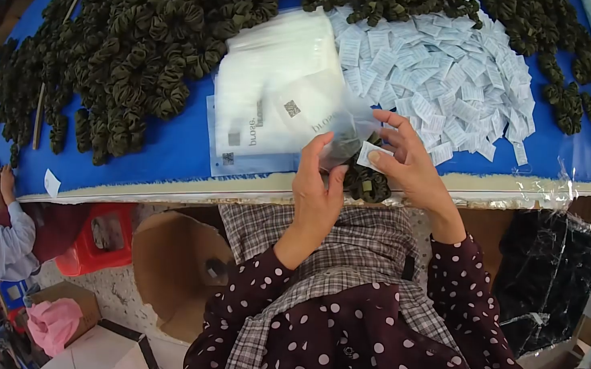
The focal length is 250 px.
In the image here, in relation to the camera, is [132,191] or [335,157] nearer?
[335,157]

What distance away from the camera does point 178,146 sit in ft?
1.345

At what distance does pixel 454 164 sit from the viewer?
0.366 m

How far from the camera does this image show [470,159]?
363mm

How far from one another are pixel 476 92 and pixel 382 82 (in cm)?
16.6

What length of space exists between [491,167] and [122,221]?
1468mm

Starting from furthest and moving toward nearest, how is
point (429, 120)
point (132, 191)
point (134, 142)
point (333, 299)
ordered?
point (132, 191) → point (134, 142) → point (429, 120) → point (333, 299)

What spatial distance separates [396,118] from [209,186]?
316 millimetres

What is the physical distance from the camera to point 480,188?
0.356m

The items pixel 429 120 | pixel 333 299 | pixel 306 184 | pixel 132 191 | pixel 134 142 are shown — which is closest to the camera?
pixel 333 299

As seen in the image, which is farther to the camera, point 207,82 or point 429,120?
point 207,82

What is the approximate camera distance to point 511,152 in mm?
353

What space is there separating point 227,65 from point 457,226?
1.454 ft

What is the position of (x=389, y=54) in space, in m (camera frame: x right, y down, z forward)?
(0.147, -0.216, 0.344)

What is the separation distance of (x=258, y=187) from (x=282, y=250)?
112 mm

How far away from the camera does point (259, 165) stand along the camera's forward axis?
401mm

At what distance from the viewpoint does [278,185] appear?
397 mm

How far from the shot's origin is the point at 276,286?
13.48 inches

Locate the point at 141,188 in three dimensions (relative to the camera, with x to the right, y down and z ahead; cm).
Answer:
(-30.5, 0.3, 42.0)

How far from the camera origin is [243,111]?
393 millimetres

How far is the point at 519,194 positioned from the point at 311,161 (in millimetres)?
434

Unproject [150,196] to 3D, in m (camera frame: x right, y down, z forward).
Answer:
(-0.285, 0.019, 0.423)

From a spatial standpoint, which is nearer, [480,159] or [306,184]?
[306,184]
